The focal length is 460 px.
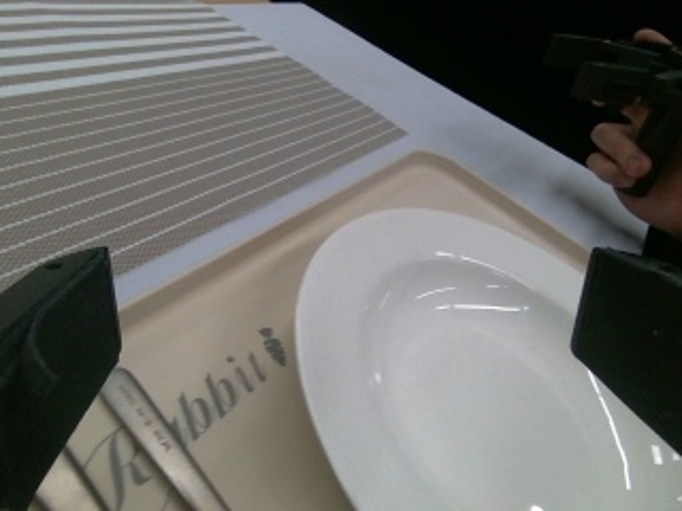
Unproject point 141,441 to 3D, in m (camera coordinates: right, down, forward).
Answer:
(-0.068, 0.064, 0.151)

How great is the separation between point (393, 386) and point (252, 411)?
0.228 ft

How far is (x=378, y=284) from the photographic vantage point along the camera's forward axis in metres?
0.23

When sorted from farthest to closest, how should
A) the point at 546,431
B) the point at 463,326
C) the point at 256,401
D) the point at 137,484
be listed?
the point at 463,326 → the point at 546,431 → the point at 256,401 → the point at 137,484

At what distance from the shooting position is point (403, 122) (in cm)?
45.4

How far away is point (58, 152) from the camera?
241 millimetres

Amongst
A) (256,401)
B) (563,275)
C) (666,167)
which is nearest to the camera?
(256,401)

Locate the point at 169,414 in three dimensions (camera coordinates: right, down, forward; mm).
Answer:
(-63, 58, 163)

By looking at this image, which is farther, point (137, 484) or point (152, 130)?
point (152, 130)

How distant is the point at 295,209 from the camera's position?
287 millimetres

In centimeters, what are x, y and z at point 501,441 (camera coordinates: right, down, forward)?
(7.3, 8.5, 21.9)

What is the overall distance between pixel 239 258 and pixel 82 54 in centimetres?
22.8

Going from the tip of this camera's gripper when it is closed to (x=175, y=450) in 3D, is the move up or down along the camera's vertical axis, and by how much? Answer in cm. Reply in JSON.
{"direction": "down", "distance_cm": 6.5}

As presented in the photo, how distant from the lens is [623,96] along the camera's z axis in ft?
1.13

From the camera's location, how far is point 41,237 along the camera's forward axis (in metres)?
0.20

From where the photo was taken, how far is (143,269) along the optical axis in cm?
20.8

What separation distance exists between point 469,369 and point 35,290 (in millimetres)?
215

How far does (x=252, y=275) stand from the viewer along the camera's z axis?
228 millimetres

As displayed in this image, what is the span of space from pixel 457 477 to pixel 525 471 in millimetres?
37

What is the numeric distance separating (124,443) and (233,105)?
0.27 metres

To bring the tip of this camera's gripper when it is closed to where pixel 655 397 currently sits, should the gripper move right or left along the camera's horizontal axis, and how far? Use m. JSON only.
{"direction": "right", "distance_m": 0.056}

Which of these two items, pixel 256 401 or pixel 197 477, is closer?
pixel 197 477

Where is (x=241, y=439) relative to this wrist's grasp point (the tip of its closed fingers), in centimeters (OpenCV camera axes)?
(-3.6, 6.6, 5.6)

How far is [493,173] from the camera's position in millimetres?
443

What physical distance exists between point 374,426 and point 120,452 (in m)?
0.09

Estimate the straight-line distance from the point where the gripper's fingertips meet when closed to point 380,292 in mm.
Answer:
121
